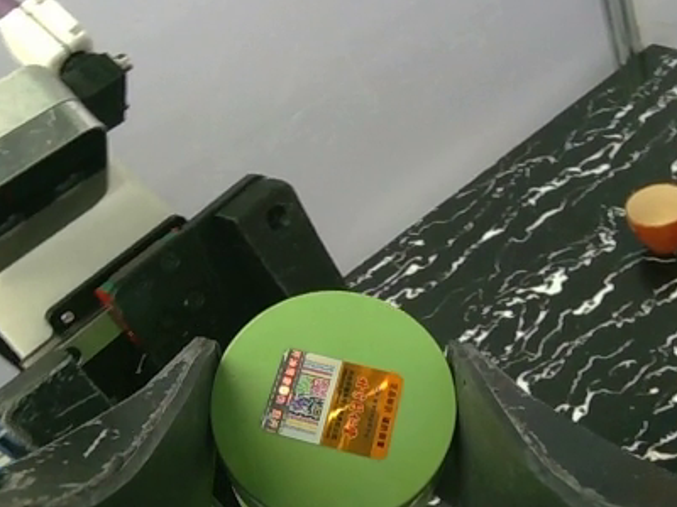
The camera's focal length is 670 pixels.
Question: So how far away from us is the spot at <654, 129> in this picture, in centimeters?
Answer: 83.7 cm.

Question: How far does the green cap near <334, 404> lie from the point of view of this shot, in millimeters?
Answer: 127 mm.

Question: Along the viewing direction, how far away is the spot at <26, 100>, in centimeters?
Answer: 15.0 cm.

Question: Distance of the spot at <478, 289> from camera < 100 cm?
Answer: Yes.

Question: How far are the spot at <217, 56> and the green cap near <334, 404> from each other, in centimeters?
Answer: 68.6 cm.

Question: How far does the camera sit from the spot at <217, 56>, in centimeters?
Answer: 75.0 cm.

